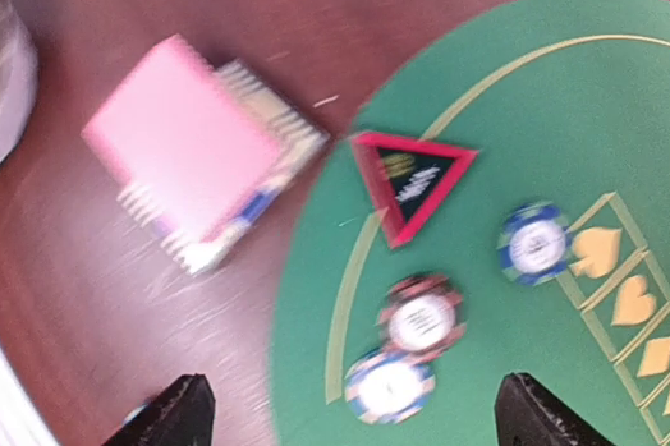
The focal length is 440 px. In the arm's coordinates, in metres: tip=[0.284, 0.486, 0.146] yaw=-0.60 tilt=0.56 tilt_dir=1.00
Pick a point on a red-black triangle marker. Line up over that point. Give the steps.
Red-black triangle marker: pixel (411, 174)
Going straight down, the gripper lands at: (359, 312)
Error right in the picture ≈ 0.027 m
Error up in the picture ≈ 0.070 m
Picture right, in the arm's axes = (cos(yaw), sin(yaw)) = (cos(-0.60), sin(-0.60)) = (0.825, -0.565)
Picture up, in the arm's axes = (-sin(yaw), cos(yaw)) = (0.565, 0.825)
Move = error right * picture right + error up * picture up = 0.027 * (0.825, -0.565) + 0.070 * (0.565, 0.825) = (0.062, 0.042) m
Goal = tip + move = (0.284, 0.486) + (0.062, 0.042) = (0.346, 0.528) m
Length of the move = sqrt(0.062^2 + 0.042^2) = 0.075 m
Lined up before moving (within 0.02 m)? 0.075 >= 0.02, so no
